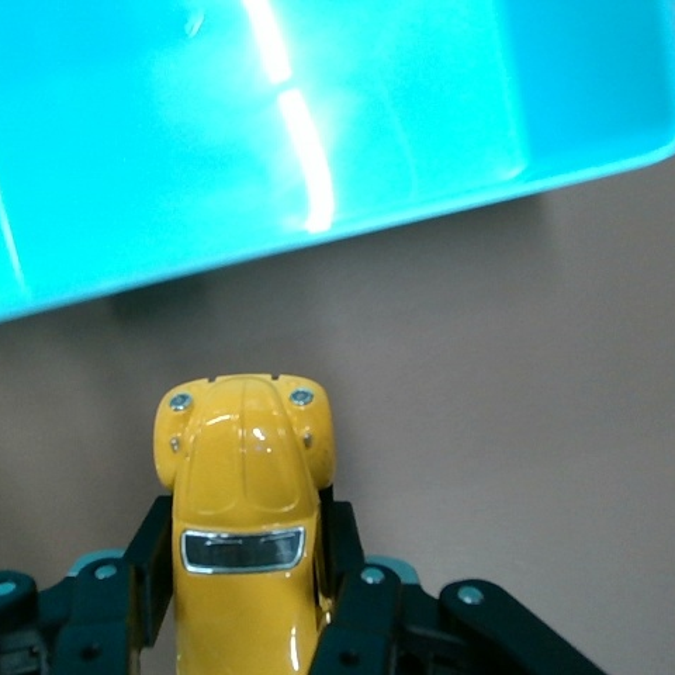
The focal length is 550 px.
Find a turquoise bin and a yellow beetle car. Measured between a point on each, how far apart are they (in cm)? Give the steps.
Turquoise bin: at (40, 153), depth: about 26.9 cm
Yellow beetle car: at (243, 442), depth: about 13.1 cm
Offset across the image: about 16.3 cm
Depth offset = 26.9 - 13.1 = 13.8 cm
Total distance = sqrt(offset across the image^2 + depth offset^2) = sqrt(16.3^2 + 13.8^2) = 21.4 cm
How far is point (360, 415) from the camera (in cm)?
29.2
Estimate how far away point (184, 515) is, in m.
0.129
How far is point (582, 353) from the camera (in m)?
0.291
